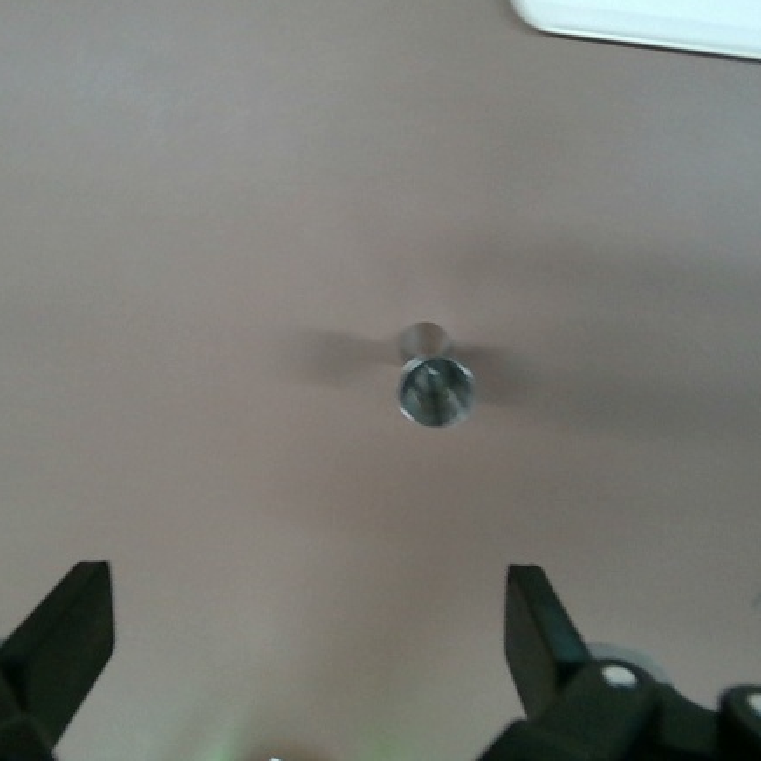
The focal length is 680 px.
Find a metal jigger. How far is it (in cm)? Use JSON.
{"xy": [437, 384], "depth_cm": 42.7}
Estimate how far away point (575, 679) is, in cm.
10.7
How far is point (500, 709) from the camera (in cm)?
62.4
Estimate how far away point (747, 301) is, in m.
0.518
